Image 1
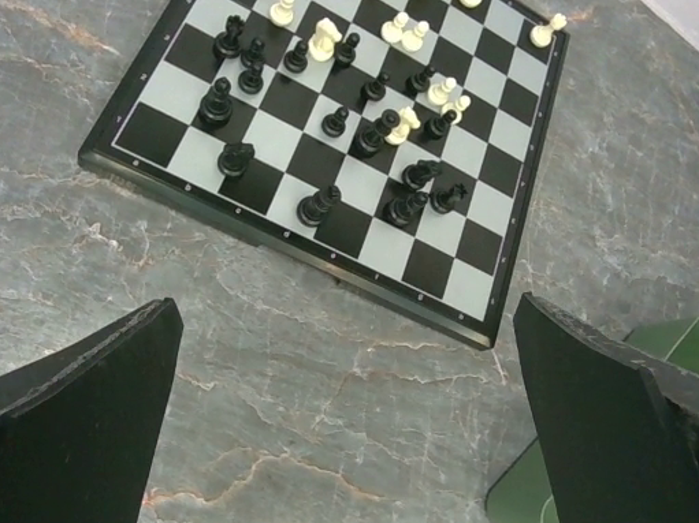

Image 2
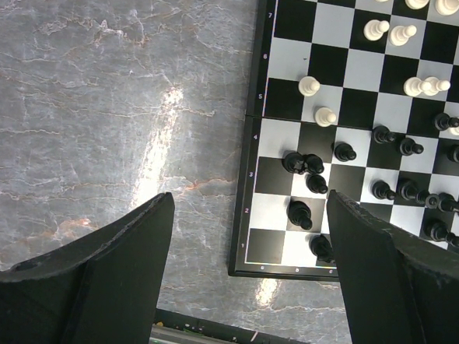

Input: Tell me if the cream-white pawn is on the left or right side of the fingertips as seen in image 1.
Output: Right.
